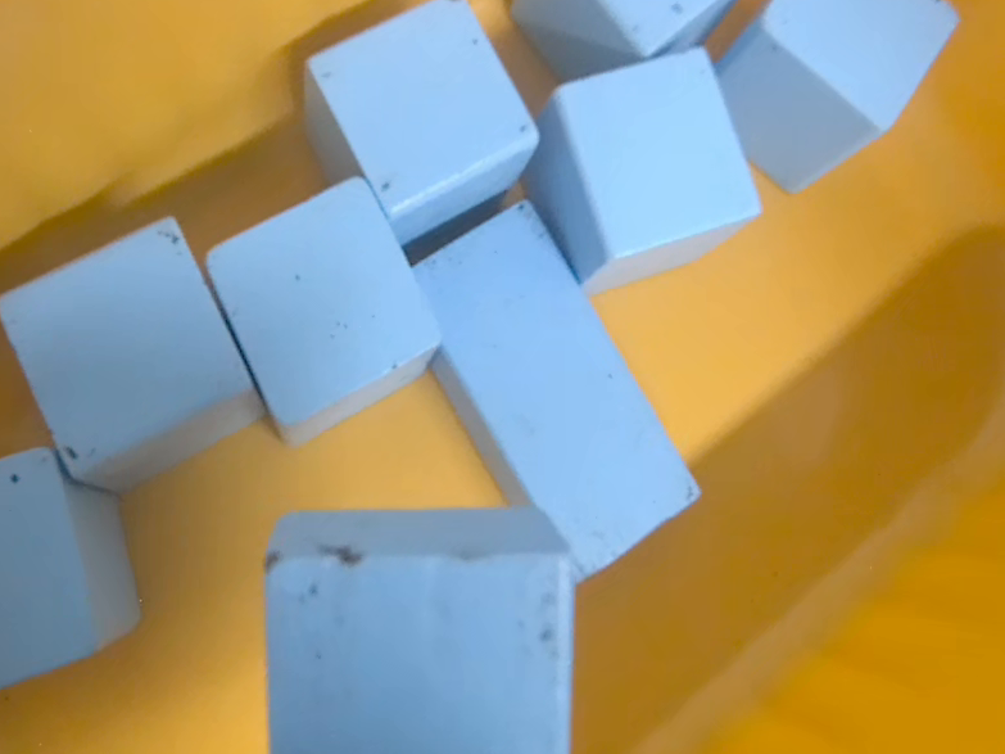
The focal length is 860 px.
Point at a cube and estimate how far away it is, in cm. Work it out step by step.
Location: (828, 63)
Opposite edges: (763, 10), (898, 117)
Apparent size = √((898 - 763)² + (117 - 10)²) = 172 px
Actual size ≈ 3.0 cm
Depth = focal length · actual size / apparent size = 860 · 3.0 / 172 = 15.0 cm
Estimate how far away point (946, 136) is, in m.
0.183
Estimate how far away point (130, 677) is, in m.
0.155
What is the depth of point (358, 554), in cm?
7.9
